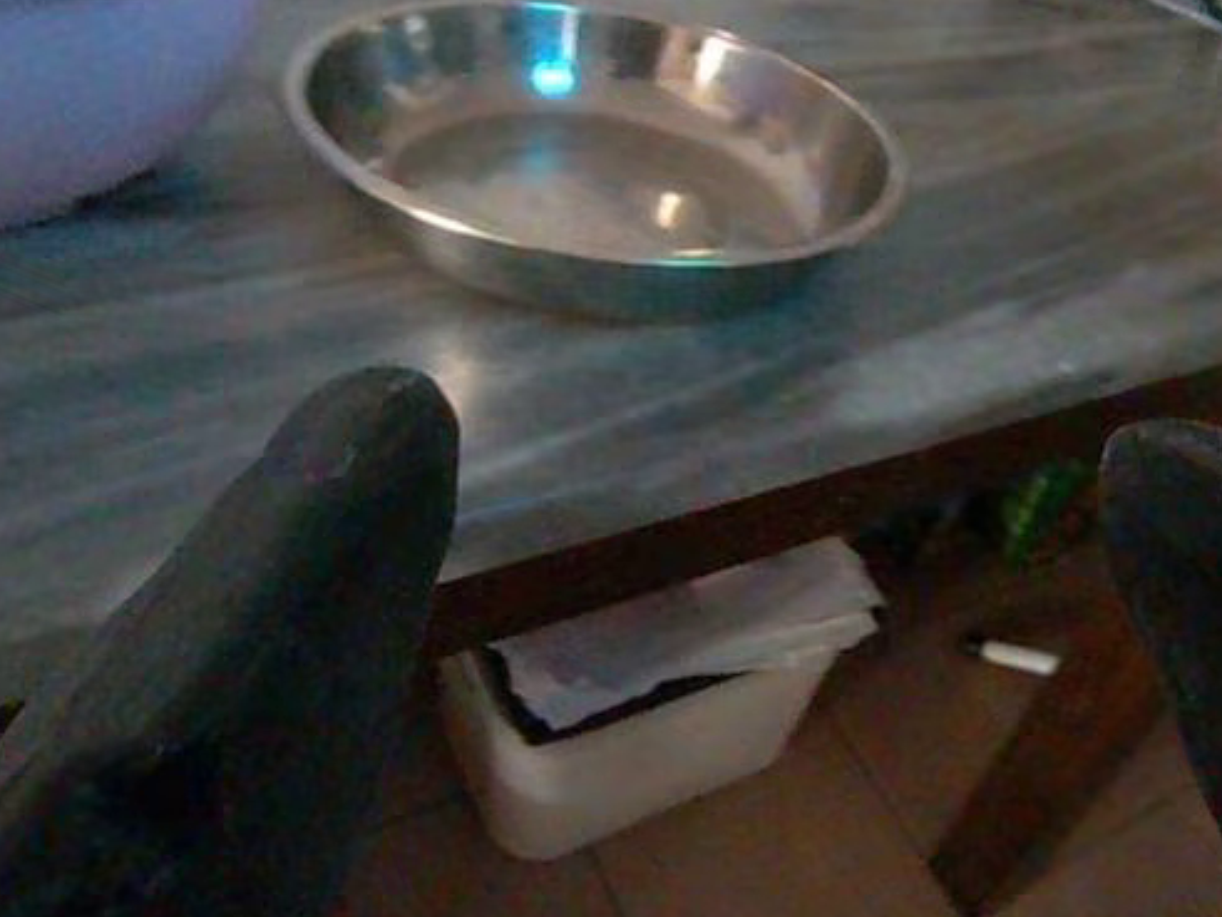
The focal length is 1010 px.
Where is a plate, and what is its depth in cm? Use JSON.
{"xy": [592, 150], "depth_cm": 29.1}
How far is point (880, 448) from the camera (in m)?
0.24
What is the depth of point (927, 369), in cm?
25.0
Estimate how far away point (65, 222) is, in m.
0.22
